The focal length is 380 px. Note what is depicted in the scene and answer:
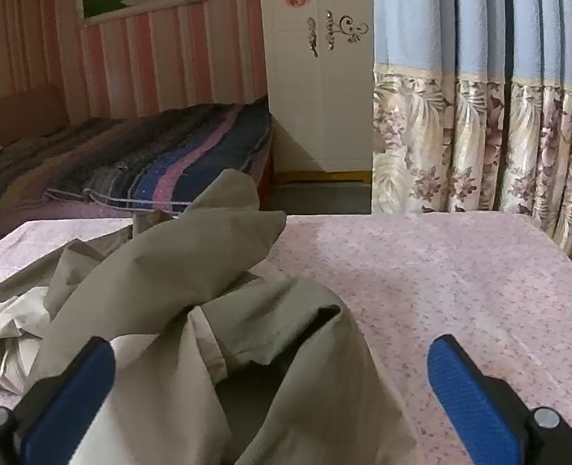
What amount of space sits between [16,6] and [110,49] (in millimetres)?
1118

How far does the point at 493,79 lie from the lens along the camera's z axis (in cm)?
52.9

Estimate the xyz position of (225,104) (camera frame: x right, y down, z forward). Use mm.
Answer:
(-515, -1099, 3122)

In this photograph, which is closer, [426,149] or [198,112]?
[426,149]

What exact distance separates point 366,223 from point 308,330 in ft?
1.443

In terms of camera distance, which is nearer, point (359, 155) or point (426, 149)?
point (426, 149)

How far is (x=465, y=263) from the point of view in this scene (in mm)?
474

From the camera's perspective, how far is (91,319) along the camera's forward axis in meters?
0.186

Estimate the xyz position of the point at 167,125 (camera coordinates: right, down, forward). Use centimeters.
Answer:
(-84.4, -76.4, 256.0)

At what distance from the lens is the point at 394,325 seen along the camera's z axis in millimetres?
385

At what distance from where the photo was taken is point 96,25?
9.531 ft

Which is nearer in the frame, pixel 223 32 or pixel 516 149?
pixel 516 149

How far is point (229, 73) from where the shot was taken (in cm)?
311.2

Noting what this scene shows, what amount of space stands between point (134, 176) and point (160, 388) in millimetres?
1531

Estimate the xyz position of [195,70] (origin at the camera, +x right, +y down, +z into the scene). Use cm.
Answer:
(-79.9, -144.0, 310.8)

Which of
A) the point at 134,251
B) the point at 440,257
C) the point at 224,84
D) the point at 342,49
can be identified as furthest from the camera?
the point at 224,84

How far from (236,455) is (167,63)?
349.9cm

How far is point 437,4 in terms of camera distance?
46.7cm

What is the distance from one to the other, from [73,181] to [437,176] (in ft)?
5.280

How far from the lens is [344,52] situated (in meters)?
2.430

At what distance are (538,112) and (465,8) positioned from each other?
0.705 ft

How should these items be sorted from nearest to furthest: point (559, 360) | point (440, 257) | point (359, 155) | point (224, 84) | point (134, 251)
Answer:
point (134, 251) → point (559, 360) → point (440, 257) → point (359, 155) → point (224, 84)

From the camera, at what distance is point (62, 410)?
6.8 cm
